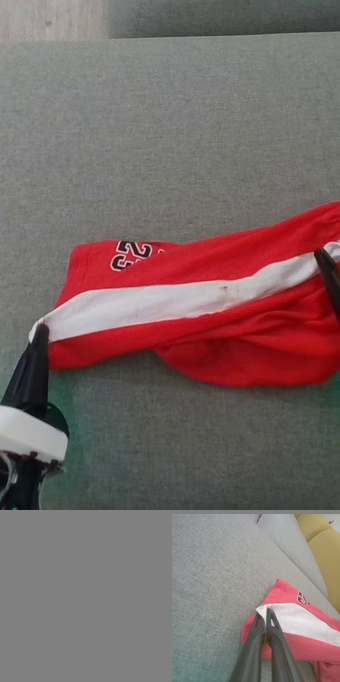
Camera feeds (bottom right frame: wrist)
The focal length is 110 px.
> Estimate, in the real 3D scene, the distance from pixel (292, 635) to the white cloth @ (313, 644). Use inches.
1.2 in
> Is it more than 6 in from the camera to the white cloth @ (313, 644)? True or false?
false
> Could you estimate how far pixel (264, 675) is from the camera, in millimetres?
107 mm
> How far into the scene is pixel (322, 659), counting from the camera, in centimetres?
12.3 cm
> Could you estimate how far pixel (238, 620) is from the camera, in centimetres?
11.6 cm
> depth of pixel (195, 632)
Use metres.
0.090 m
